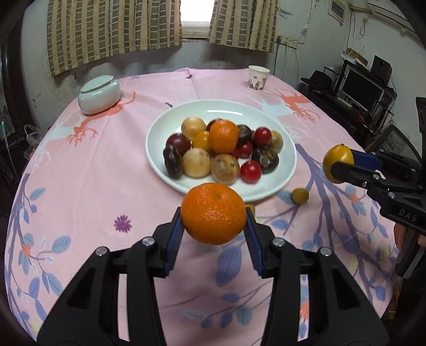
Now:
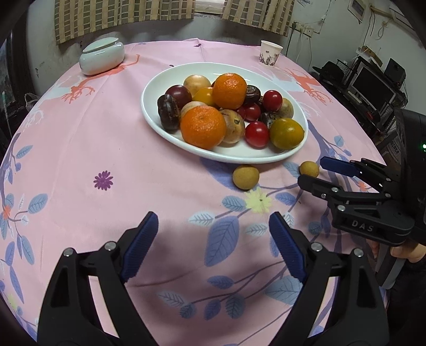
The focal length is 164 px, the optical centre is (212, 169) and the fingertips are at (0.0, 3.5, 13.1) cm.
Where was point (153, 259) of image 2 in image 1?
[176, 284]
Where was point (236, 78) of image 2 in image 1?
[228, 125]
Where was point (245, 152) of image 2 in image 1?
[242, 189]
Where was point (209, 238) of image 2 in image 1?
[218, 265]
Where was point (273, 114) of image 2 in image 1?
[264, 149]
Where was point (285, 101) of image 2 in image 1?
[274, 134]
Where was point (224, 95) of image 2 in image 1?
[219, 142]
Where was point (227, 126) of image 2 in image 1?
[225, 171]
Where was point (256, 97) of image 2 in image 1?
[247, 136]
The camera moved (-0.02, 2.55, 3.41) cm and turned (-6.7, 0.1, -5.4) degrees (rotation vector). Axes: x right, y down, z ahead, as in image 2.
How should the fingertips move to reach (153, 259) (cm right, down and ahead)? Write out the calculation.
Match in image 1: (176, 284)
Lens distortion: too large to triangulate
Estimated depth: about 12.0 cm
Right of the camera: about -5.2 cm
Down from the camera: about 7.9 cm
From the fingertips = (right, down, depth) - fingertips = (-5.2, 7.9, 12.0) - (0.0, 3.5, 13.1) = (-5.2, 4.4, -1.1) cm
Between the fingers? no
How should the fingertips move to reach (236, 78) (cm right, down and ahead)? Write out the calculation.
Match in image 1: (228, 125)
Lens distortion: too large to triangulate
Estimated depth: about 16.9 cm
Right of the camera: about 2.8 cm
Down from the camera: about -10.5 cm
From the fingertips = (right, down, depth) - fingertips = (2.8, -10.5, 16.9) - (0.0, 3.5, 13.1) = (2.8, -14.0, 3.8) cm
Between the fingers? no
